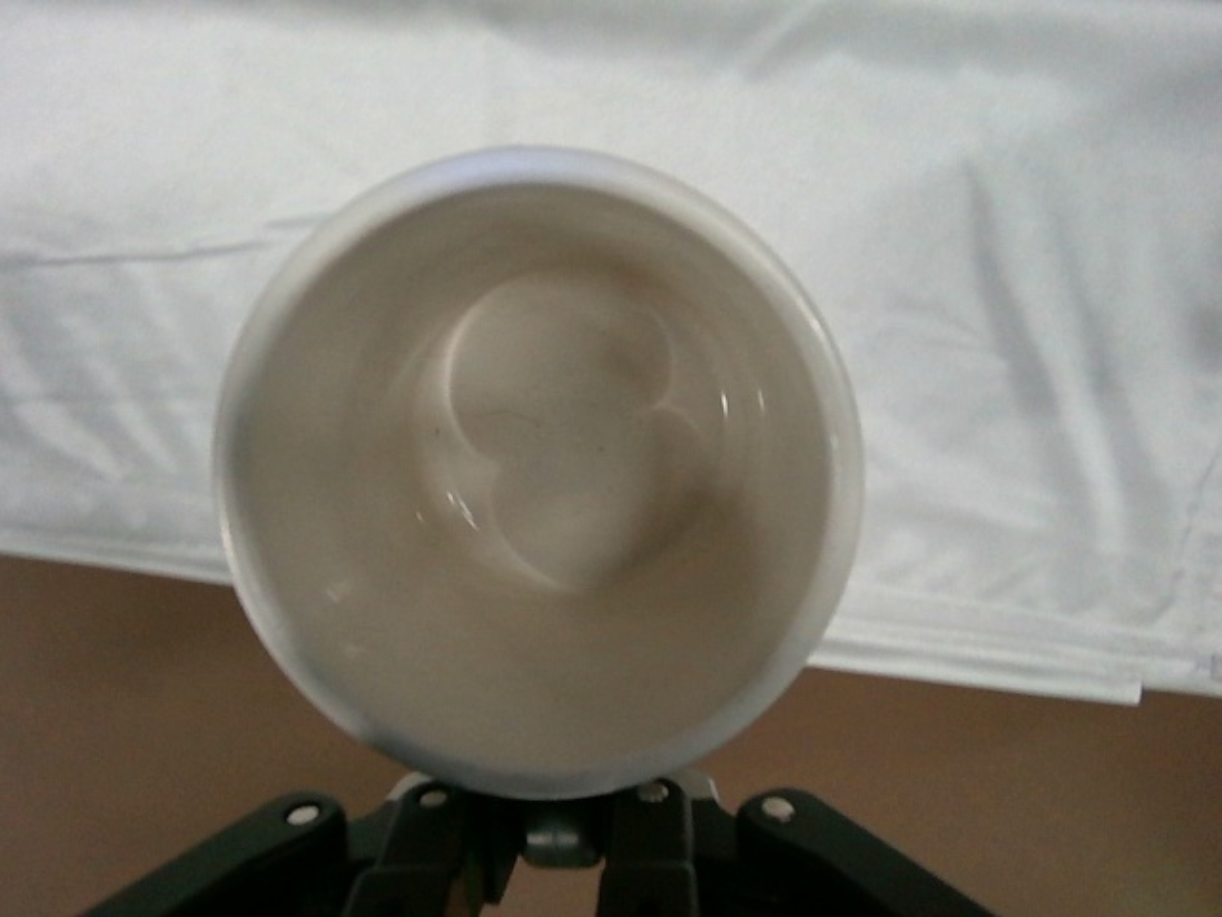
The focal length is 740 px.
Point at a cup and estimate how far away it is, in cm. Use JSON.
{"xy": [541, 440], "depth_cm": 17.1}
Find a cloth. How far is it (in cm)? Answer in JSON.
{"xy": [986, 180], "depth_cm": 33.0}
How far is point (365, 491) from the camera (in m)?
0.15
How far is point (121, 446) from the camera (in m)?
0.39
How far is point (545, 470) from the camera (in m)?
0.17
